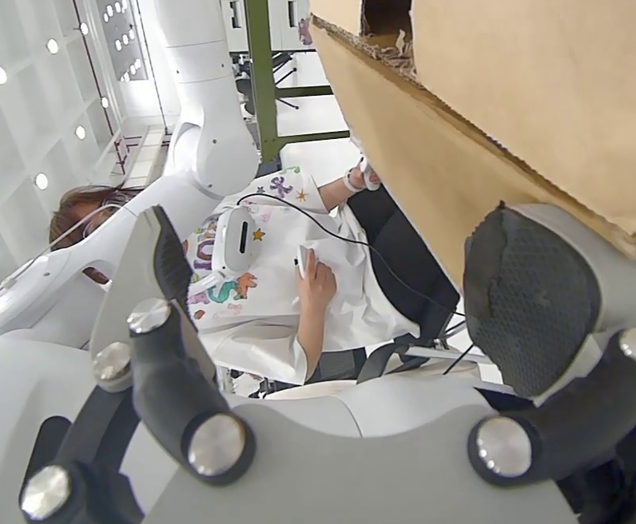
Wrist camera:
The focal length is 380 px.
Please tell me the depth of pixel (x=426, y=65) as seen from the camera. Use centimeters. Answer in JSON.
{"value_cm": 12.4}

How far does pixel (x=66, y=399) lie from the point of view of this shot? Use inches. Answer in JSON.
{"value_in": 13.6}

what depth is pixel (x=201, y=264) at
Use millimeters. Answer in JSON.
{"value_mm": 901}

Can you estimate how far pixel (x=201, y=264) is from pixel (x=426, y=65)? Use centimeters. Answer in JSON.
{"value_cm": 83.3}

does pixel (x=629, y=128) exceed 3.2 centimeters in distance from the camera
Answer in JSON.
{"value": true}

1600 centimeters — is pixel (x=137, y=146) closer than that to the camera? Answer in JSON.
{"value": true}

